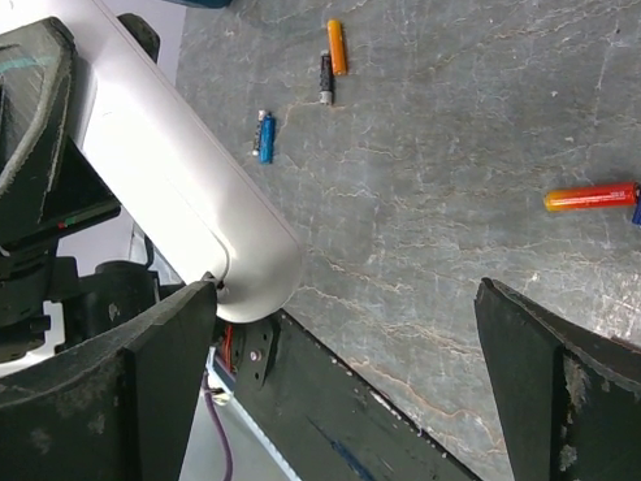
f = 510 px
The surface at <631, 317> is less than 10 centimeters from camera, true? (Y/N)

N

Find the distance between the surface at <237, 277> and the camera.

The z-distance from the camera to the surface at <237, 277> is 14.7 centimeters.

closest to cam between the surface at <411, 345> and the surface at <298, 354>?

Of the two, the surface at <411, 345> and the surface at <298, 354>, the one nearest the camera is the surface at <411, 345>.

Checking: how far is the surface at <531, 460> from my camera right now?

The surface at <531, 460> appears at a camera distance of 10.6 centimeters.

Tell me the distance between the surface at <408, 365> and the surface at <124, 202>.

Going straight from the surface at <408, 365> to the surface at <124, 202> covers 23.1 centimeters.

